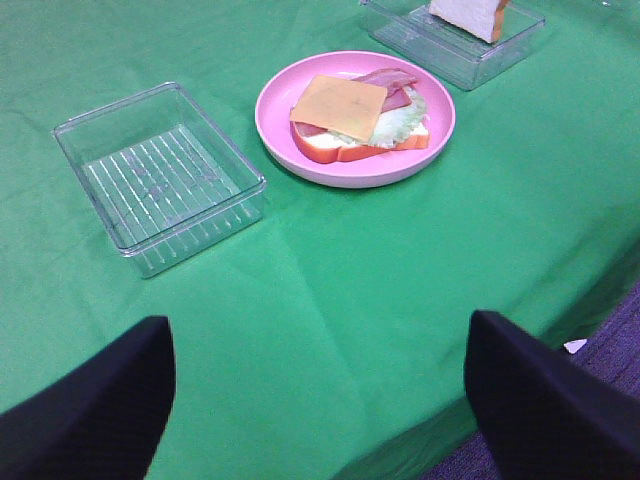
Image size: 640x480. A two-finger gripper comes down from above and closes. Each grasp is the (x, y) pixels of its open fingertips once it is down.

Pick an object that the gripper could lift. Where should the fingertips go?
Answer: [[198, 162], [244, 141]]

